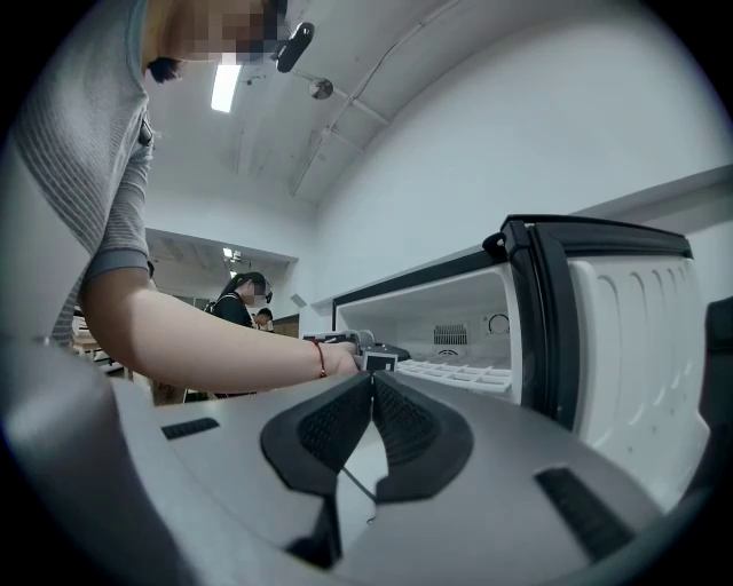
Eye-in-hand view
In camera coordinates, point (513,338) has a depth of 0.14 m.
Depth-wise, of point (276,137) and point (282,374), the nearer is point (282,374).
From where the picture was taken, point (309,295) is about 2.28 m away.
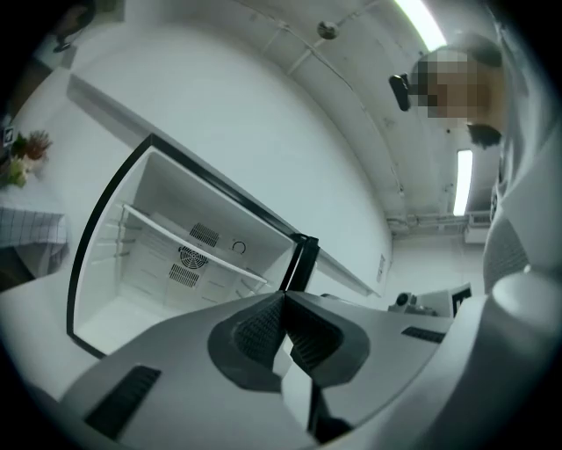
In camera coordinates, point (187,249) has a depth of 0.35 m.
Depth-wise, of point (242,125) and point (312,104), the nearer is point (242,125).
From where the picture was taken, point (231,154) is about 0.77 m away.
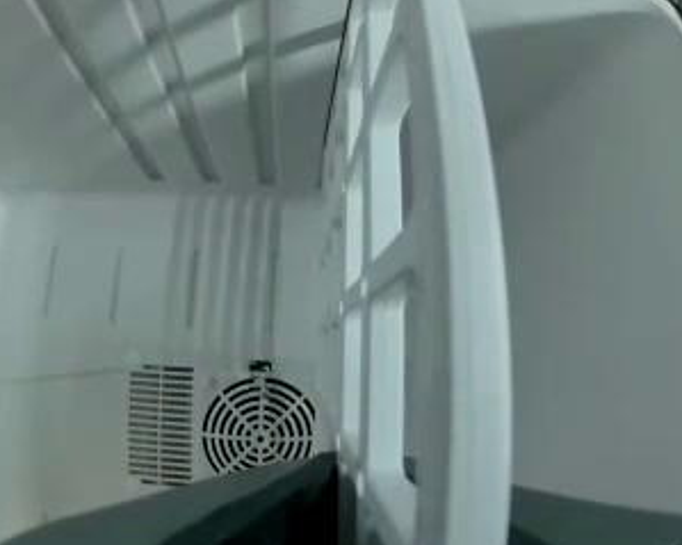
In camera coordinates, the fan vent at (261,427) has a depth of 0.21 m.
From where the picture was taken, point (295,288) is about 0.25 m away.
